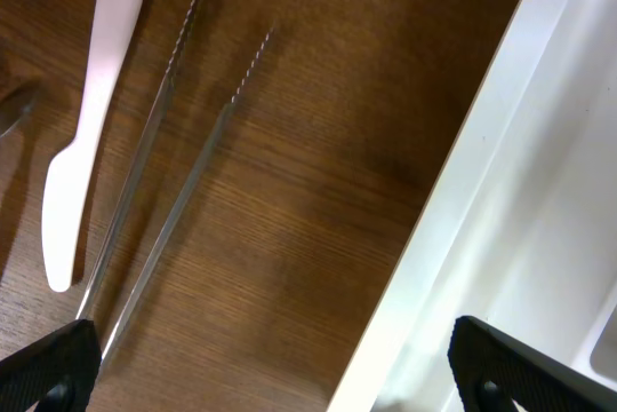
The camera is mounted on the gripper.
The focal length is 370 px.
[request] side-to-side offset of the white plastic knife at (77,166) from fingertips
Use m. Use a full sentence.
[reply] The left-right offset of the white plastic knife at (77,166) with respect to the end effector is 0.106 m left.
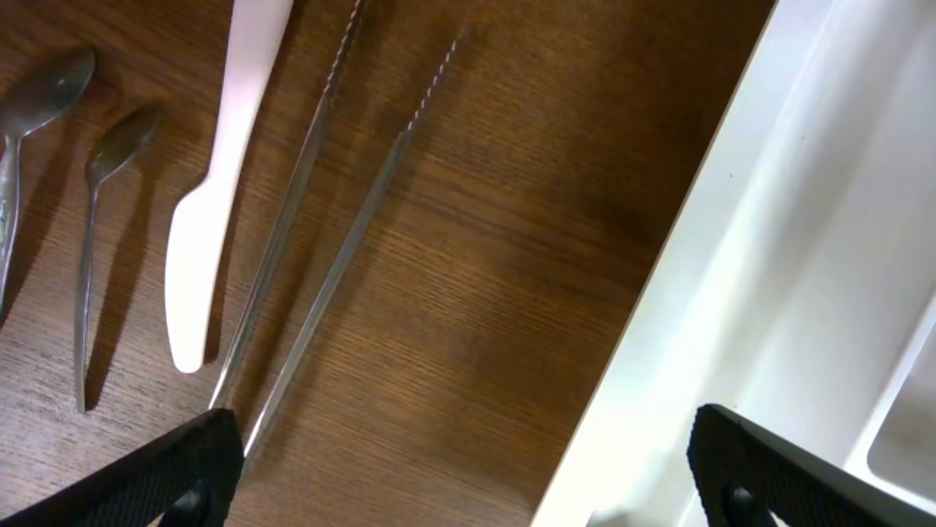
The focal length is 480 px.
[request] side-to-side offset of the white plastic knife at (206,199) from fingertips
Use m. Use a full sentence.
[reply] The left-right offset of the white plastic knife at (206,199) with respect to the end effector is 0.108 m left.
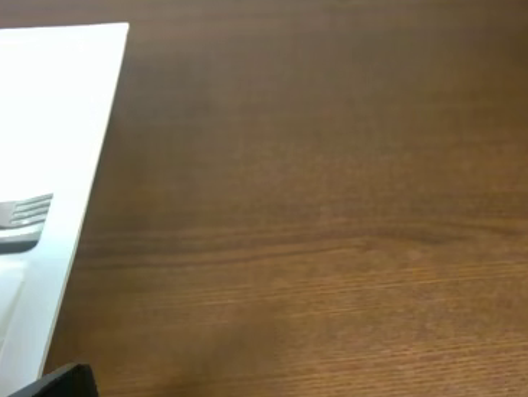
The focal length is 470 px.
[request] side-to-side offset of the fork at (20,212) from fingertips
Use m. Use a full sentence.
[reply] The left-right offset of the fork at (20,212) with respect to the end effector is 0.186 m left.
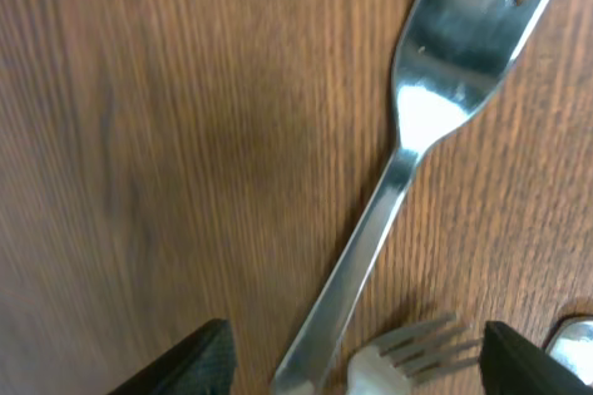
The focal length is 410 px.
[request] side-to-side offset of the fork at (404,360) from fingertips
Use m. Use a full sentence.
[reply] The left-right offset of the fork at (404,360) with respect to the end effector is 0.018 m right.
